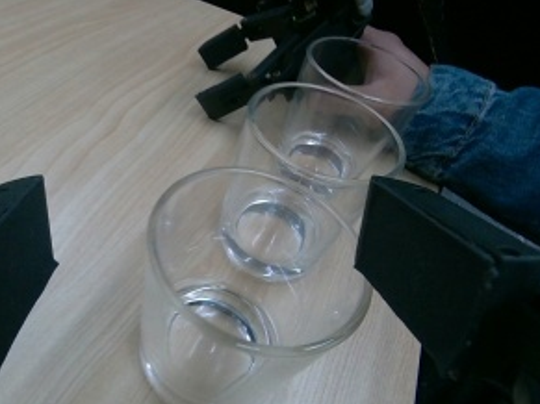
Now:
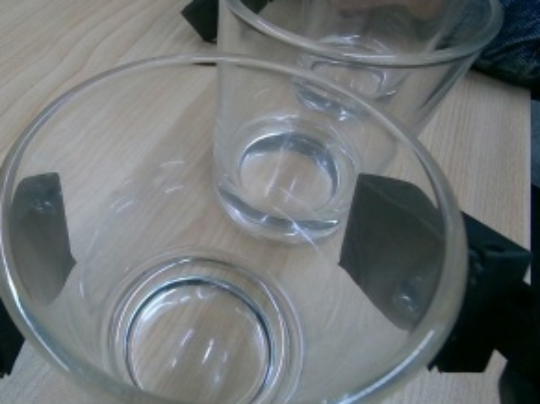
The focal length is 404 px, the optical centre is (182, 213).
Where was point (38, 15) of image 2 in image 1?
[77, 78]
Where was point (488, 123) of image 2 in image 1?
hidden
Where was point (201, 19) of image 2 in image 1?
[211, 106]
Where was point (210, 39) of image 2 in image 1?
[214, 119]
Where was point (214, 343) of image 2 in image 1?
[216, 344]
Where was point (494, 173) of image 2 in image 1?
hidden
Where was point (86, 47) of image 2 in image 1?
[118, 111]
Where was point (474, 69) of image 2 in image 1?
[403, 166]
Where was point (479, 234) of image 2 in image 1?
on the gripper
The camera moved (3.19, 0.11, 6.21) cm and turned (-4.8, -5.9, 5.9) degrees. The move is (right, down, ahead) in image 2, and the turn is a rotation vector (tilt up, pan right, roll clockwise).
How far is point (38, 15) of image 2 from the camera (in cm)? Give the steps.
In image 1: (77, 78)
Lens distortion: small
Without the rotation = (77, 78) rotated by (4.8, 5.9, -5.9) degrees = (103, 53)
Parallax in x = 103 - 38 = 65 px
Pixels from centre = 103 - 182 = -79 px
Depth = (focal length · move right - pixels from centre · move ahead) / parallax = (404 · 3.19 - (-79) · 6.21) / 65 = (1288.76 - (-490.59)) / 65 = 1779.35 / 65 = 27.4 cm
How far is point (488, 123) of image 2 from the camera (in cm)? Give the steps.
In image 1: hidden, so can't triangulate
Depth by eye ≈ 20.6 cm
